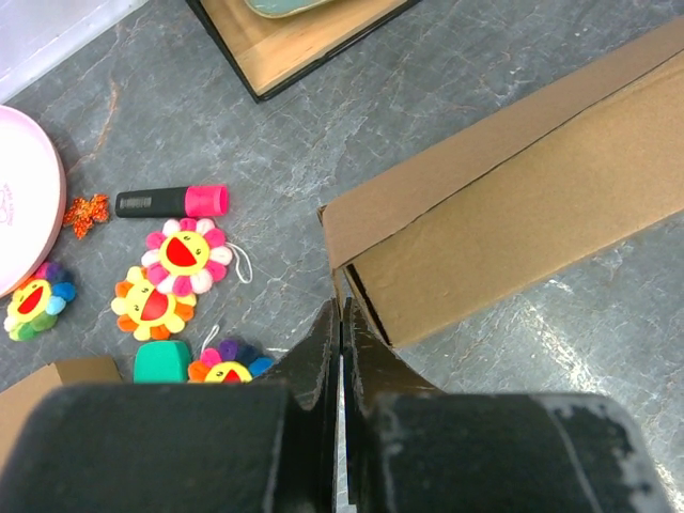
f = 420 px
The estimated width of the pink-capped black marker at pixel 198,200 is 25 mm.
